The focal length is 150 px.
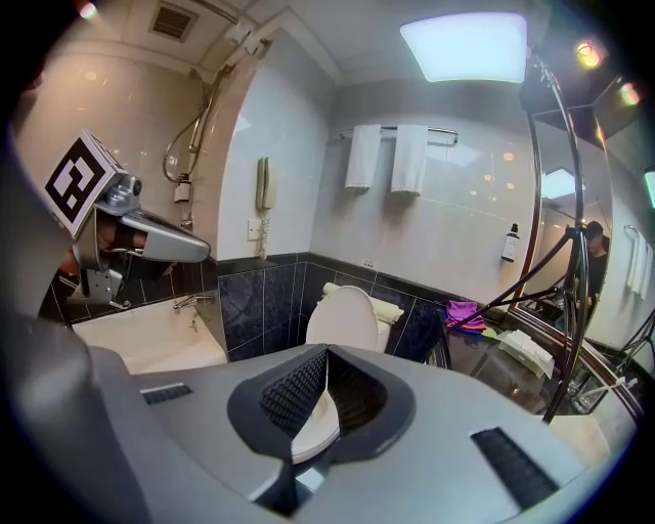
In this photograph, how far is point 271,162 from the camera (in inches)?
20.71

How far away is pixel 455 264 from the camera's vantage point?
58.7cm

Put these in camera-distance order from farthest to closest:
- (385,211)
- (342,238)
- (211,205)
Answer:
(342,238), (385,211), (211,205)

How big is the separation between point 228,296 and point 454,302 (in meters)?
1.012

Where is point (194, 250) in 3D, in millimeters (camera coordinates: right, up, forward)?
(-149, 21, 141)

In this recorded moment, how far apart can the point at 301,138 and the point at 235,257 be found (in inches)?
26.46

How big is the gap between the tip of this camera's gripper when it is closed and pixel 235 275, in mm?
630

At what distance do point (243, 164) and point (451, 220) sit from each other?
35.59 inches

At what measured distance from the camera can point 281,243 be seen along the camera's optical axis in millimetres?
783

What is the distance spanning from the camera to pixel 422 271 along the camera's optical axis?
0.674 m

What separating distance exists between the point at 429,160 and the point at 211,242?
40.70 inches

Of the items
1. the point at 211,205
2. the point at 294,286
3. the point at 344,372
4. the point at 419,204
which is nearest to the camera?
the point at 344,372

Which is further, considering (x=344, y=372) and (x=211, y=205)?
(x=211, y=205)

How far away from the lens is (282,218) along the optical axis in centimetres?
74.0

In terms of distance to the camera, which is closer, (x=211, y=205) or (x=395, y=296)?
(x=211, y=205)

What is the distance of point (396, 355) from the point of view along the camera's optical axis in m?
0.788

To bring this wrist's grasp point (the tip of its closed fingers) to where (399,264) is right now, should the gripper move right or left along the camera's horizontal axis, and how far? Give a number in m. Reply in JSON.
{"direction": "right", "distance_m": 0.364}

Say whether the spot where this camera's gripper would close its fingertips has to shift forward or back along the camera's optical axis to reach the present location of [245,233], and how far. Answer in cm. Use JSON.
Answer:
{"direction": "forward", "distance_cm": 48.2}

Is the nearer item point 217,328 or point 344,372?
point 344,372

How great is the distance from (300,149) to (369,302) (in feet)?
2.694

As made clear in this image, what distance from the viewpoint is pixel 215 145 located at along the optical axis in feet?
1.524

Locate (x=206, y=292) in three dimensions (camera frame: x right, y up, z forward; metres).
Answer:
(-0.607, -0.116, 0.651)

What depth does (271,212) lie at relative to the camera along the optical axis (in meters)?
0.670

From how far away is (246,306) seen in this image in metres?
0.691

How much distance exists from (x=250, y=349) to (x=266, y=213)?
2.437 feet

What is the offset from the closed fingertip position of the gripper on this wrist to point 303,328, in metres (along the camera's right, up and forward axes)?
(-0.181, -0.403, 1.032)

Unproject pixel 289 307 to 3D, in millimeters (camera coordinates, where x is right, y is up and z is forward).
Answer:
(-258, -258, 994)
